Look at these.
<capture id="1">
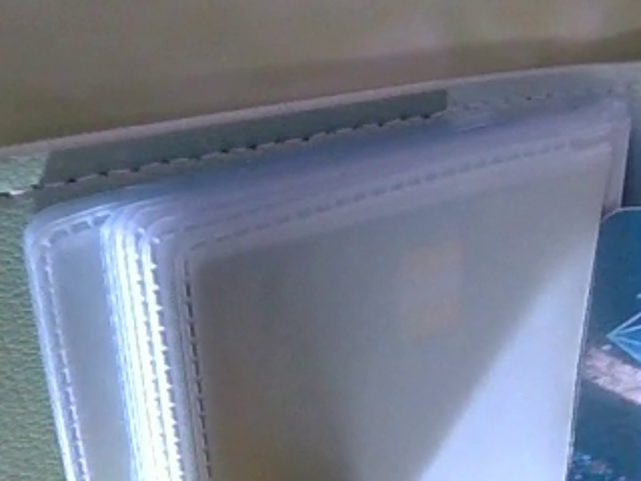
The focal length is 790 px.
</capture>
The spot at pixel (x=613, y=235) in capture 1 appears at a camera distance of 0.096 m.
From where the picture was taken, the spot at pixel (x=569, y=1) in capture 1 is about 0.094 m away.
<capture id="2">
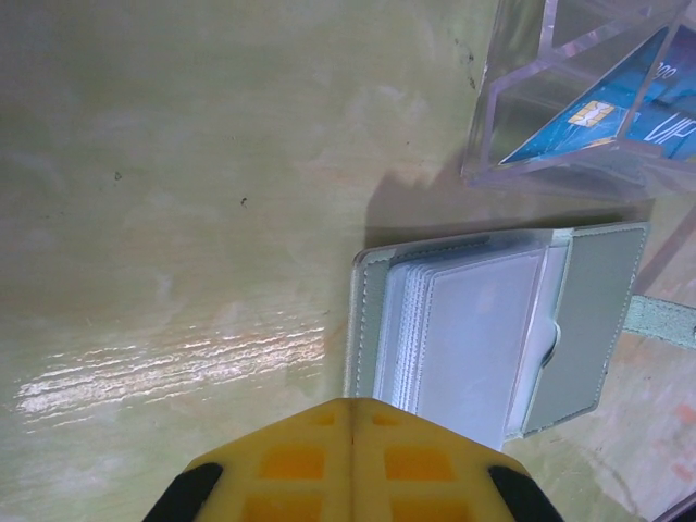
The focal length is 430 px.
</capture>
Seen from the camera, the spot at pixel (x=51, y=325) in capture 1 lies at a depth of 0.071 m.
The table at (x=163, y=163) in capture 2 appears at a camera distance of 0.096 m.
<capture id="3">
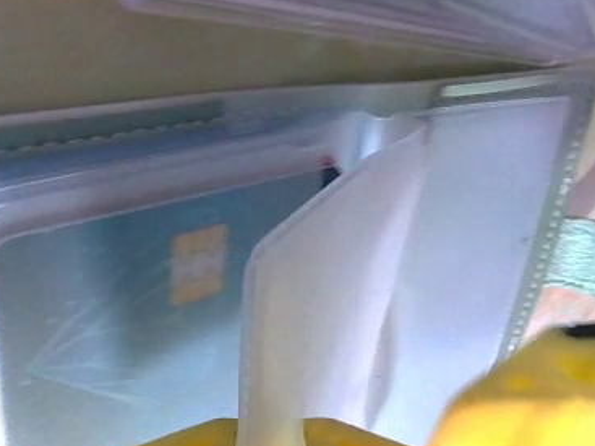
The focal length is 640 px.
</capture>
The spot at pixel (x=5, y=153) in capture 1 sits 0.069 m from the camera.
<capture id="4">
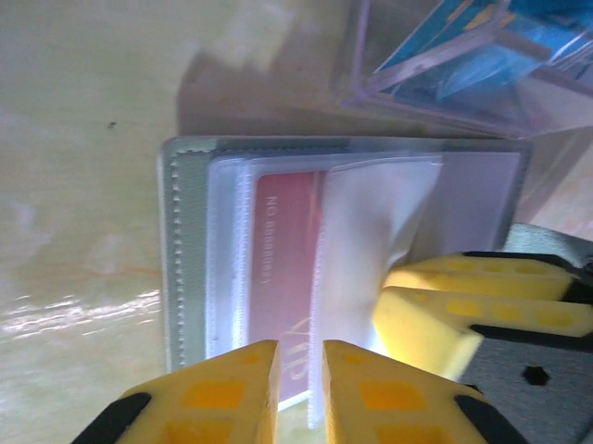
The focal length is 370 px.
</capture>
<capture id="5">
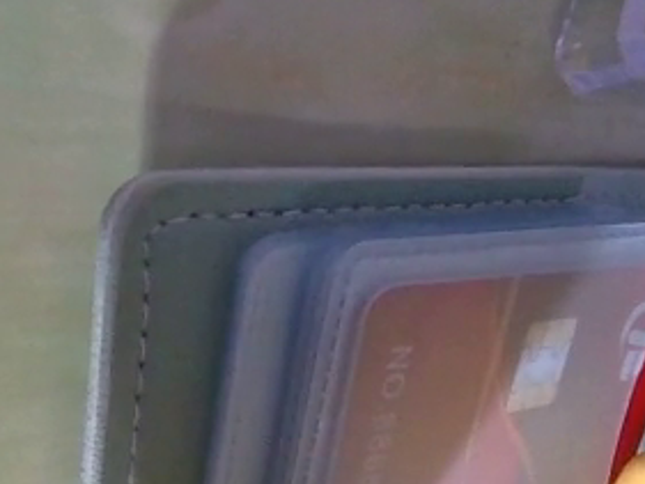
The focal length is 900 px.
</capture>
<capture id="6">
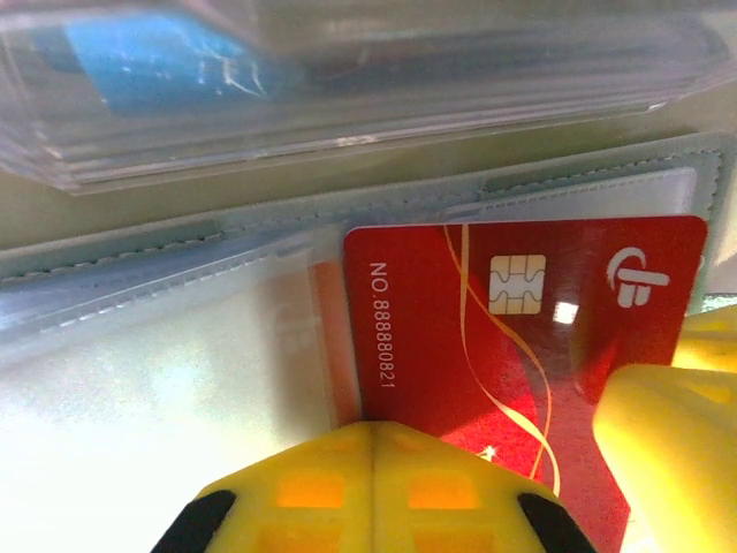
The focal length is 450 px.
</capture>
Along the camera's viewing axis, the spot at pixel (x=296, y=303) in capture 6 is 0.075 m out.
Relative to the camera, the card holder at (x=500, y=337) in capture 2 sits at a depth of 0.158 m.
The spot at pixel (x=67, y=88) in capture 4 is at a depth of 0.078 m.
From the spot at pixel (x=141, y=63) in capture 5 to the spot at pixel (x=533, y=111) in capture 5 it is 0.046 m.
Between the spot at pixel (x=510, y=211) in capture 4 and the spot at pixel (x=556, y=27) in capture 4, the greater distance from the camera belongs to the spot at pixel (x=510, y=211) in capture 4.
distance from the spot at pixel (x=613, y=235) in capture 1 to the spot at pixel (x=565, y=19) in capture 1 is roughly 0.027 m
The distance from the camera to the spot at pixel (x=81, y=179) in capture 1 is 0.071 m.
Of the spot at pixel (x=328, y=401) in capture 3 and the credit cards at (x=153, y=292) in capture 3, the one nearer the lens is the credit cards at (x=153, y=292) in capture 3.
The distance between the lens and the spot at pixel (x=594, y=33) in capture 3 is 0.148 m.
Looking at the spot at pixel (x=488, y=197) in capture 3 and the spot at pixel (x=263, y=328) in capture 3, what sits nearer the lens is the spot at pixel (x=263, y=328) in capture 3.
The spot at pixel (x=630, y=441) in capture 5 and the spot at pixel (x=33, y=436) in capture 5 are 0.077 m apart.
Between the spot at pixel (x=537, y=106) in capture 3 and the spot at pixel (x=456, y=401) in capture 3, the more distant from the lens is the spot at pixel (x=537, y=106) in capture 3.
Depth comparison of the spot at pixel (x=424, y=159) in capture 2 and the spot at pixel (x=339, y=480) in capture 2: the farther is the spot at pixel (x=424, y=159) in capture 2.
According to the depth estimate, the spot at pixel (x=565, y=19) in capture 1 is 0.095 m from the camera.
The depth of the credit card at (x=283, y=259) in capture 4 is 0.110 m.
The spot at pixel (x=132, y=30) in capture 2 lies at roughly 0.085 m from the camera.
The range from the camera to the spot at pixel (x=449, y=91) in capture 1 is 0.089 m.
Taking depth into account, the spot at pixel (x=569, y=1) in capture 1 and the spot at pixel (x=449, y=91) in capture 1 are 0.020 m apart.
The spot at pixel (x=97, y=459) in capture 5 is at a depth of 0.082 m.
